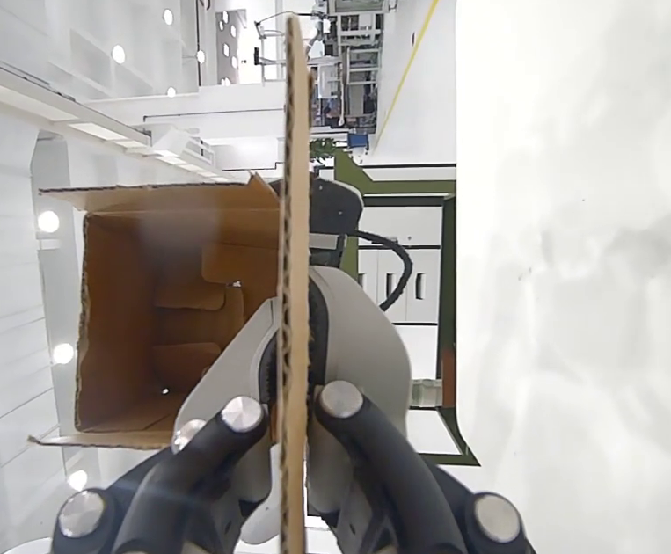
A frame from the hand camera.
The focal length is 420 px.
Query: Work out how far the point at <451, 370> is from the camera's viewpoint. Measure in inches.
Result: Roughly 43.1 inches from the viewpoint.
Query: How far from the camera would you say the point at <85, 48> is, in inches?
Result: That's 193.4 inches.
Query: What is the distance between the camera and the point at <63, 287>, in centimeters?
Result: The point at <63, 287> sits about 452.9 centimeters away.
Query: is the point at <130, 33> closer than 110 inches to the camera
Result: no
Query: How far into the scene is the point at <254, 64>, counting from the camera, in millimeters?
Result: Somewhere near 6190 millimeters.
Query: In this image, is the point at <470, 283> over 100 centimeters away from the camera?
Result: no
